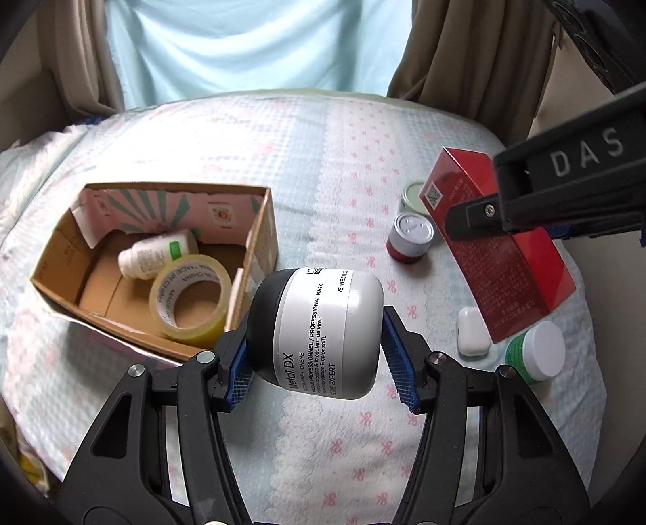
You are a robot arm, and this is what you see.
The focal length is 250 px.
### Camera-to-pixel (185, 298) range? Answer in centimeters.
About 25.7 cm

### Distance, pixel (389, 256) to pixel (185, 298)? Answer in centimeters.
About 25.5 cm

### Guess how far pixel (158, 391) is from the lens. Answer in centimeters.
About 5.7 cm

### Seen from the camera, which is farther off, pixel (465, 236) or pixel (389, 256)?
Pixel (389, 256)

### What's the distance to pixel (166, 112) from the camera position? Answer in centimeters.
About 56.1 cm

